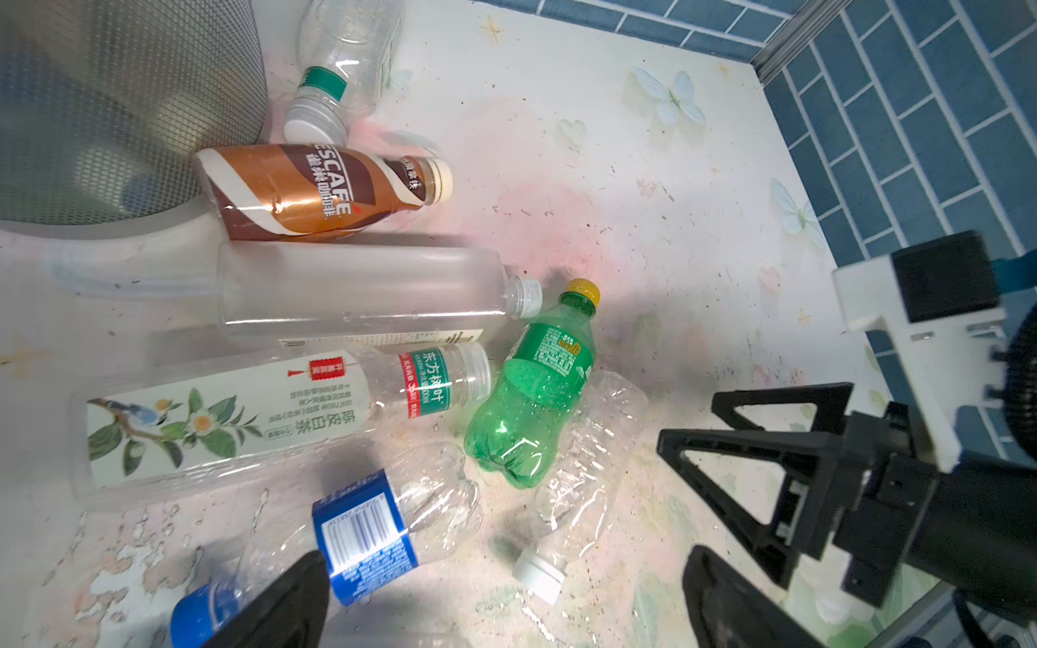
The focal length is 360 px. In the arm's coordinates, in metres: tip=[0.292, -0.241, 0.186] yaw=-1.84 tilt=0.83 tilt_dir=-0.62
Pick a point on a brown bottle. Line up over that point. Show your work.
Brown bottle: pixel (303, 190)
Going straight down, the gripper lands at: (423, 518)
Offset right in the picture ≈ -0.085 m
Offset up in the picture ≈ 0.179 m
Picture right, in the arm's axes = (cos(yaw), sin(yaw)) = (cos(-1.84), sin(-1.84)) = (-0.266, -0.964)
Picture up, in the arm's axes = (-sin(yaw), cos(yaw)) = (0.964, -0.266)
Move = offset right × picture right + offset up × picture up = -0.085 × (-0.266, -0.964) + 0.179 × (0.964, -0.266) = (0.195, 0.034) m
New position = tip + move = (0.292, -0.241) + (0.195, 0.034) = (0.487, -0.207) m
Distance to move = √(0.195² + 0.034²) = 0.198 m
Lined up before the move (within 0.02 m)? 0.198 ≥ 0.02, so no
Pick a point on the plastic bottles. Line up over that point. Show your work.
Plastic bottles: pixel (359, 336)
Going straight down, the gripper lands at: (423, 518)
Offset right in the picture ≈ -0.043 m
Offset up in the picture ≈ 0.099 m
Picture right, in the arm's axes = (cos(yaw), sin(yaw)) = (cos(-1.84), sin(-1.84)) = (-0.266, -0.964)
Picture up, in the arm's axes = (-sin(yaw), cos(yaw)) = (0.964, -0.266)
Move = offset right × picture right + offset up × picture up = -0.043 × (-0.266, -0.964) + 0.099 × (0.964, -0.266) = (0.107, 0.015) m
New position = tip + move = (0.292, -0.241) + (0.107, 0.015) = (0.399, -0.226) m
Distance to move = √(0.107² + 0.015²) = 0.108 m
Lined up before the move (within 0.02 m)? 0.108 ≥ 0.02, so no
